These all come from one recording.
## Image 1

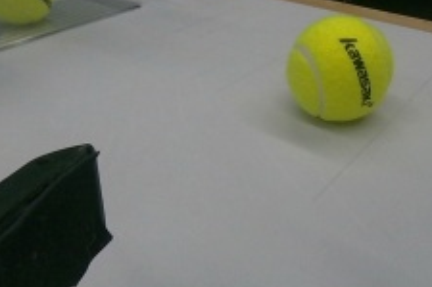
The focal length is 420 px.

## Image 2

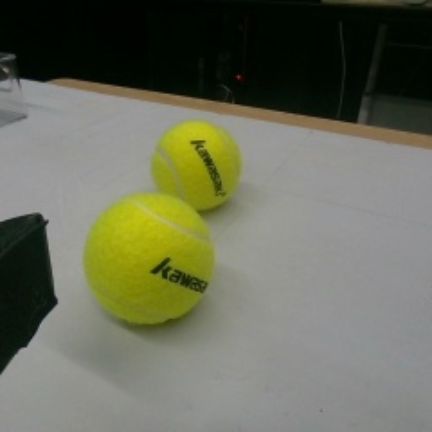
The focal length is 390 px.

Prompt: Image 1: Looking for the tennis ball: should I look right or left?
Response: right

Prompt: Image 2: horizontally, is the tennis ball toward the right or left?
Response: left

